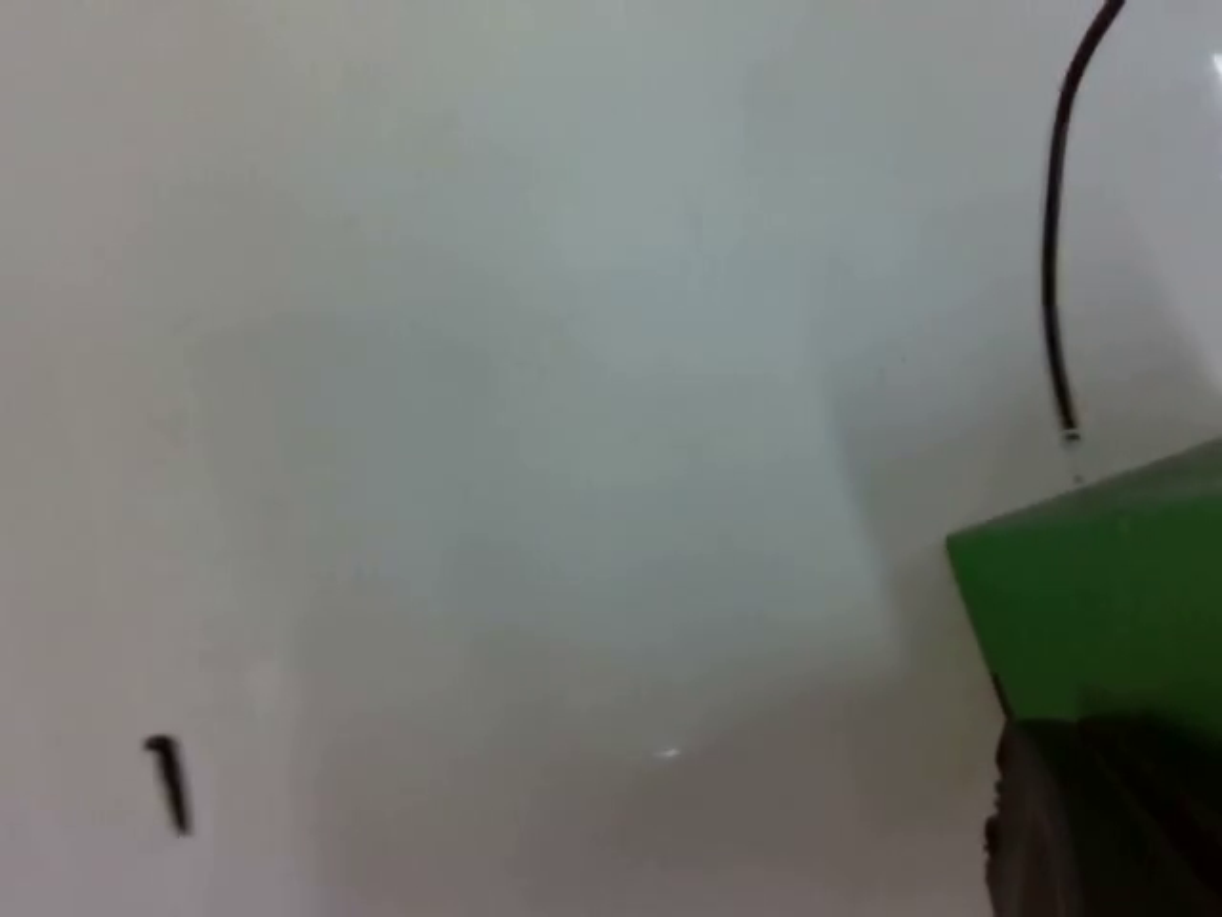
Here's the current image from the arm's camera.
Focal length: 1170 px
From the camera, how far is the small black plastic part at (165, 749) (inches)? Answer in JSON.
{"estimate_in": 4.7}
